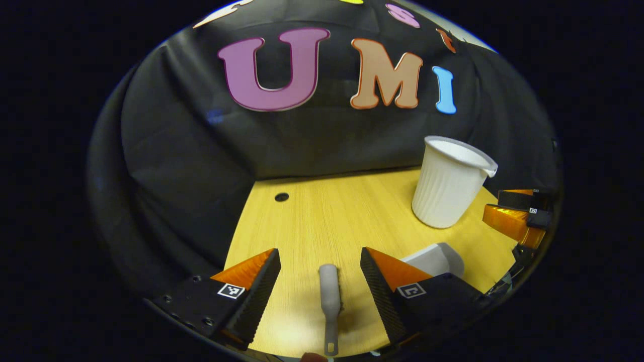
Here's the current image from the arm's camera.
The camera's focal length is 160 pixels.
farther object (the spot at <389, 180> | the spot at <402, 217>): spot at <389, 180>
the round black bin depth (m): no round black bin visible
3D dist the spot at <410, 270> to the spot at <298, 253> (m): 0.311
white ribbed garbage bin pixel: <449, 188>
